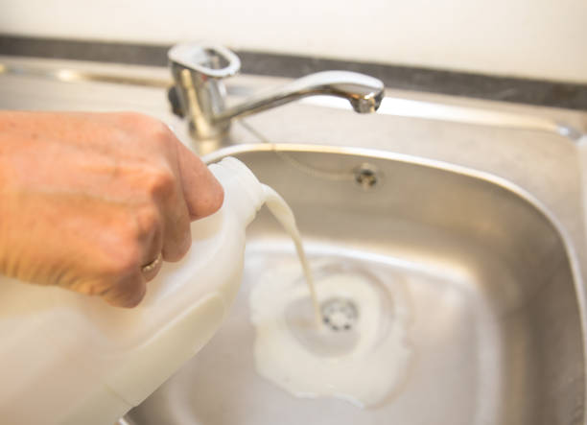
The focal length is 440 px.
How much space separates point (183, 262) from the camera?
35 centimetres

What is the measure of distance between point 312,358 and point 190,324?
10.9 inches

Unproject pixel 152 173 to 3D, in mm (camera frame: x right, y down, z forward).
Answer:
(-83, -23, 263)

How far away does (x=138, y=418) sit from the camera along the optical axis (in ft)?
1.64

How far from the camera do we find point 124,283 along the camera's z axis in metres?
0.26

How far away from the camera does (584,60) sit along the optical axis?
58 cm

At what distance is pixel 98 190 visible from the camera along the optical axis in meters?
0.25

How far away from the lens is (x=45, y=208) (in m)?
0.24

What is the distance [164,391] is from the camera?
0.56m

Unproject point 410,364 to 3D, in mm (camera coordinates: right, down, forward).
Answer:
(156, 201, 587)

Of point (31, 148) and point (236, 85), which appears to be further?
point (236, 85)

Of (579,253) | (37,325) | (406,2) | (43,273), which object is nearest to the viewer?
(43,273)

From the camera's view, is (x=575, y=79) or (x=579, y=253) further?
(x=575, y=79)

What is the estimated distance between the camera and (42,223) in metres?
0.24

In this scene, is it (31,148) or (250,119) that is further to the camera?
(250,119)

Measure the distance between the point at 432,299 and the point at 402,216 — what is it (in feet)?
0.42

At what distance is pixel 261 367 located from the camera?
592mm

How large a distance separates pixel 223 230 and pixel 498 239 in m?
0.42

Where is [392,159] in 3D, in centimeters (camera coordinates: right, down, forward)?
(13, -7, 59)

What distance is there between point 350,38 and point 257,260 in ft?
1.18

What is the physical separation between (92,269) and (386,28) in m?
0.52

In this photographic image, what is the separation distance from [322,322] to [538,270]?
0.94 feet

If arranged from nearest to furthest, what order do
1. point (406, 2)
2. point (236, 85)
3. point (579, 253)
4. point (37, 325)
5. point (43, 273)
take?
point (43, 273) → point (37, 325) → point (579, 253) → point (406, 2) → point (236, 85)
